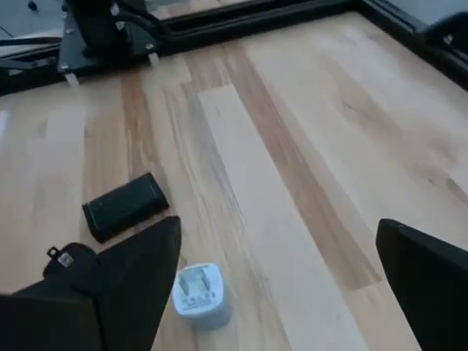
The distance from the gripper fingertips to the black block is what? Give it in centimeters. 18.5 cm
